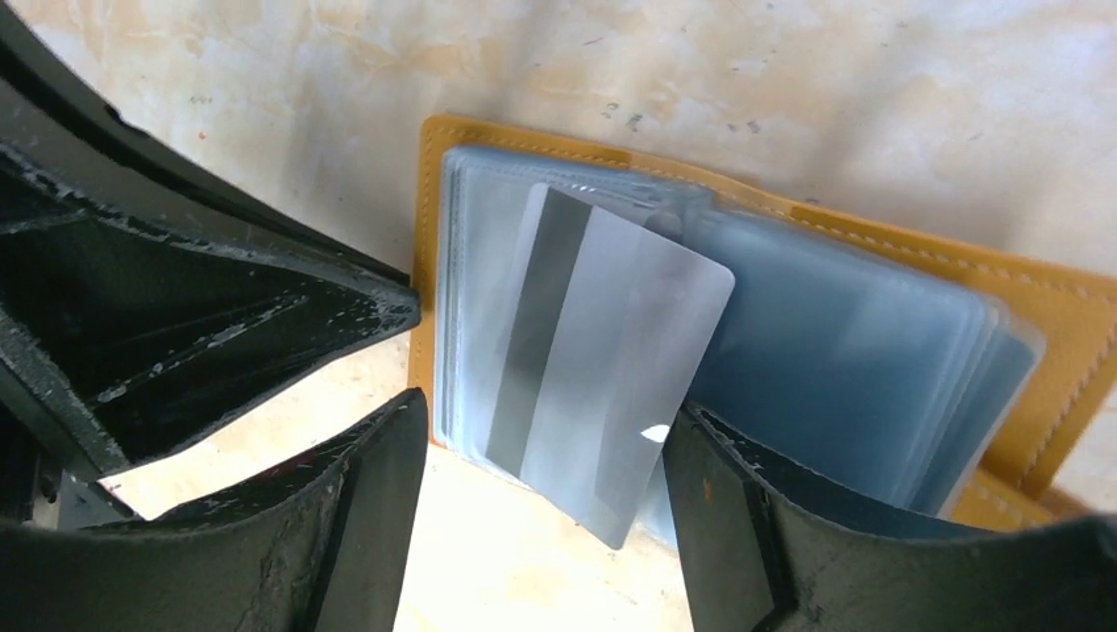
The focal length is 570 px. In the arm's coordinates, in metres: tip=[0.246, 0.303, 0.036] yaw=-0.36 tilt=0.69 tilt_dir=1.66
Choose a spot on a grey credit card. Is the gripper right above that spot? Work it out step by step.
Grey credit card: pixel (605, 344)
Spot straight below the gripper: (544, 397)
Error right in the image ~ 0.017 m
Error up in the image ~ 0.018 m
Image right, in the arm's axes = (cos(yaw), sin(yaw)) = (cos(-0.36), sin(-0.36)) = (0.936, -0.352)
Image up, in the arm's axes = (-sin(yaw), cos(yaw)) = (0.352, 0.936)
Move = error right * image right + error up * image up = 0.017 * (0.936, -0.352) + 0.018 * (0.352, 0.936) = (0.022, 0.011) m
Goal = tip + move = (0.246, 0.303) + (0.022, 0.011) = (0.268, 0.314) m
Length of the move = sqrt(0.022**2 + 0.011**2) = 0.025 m
Lined up (within 0.02 m)? 0.025 >= 0.02, so no
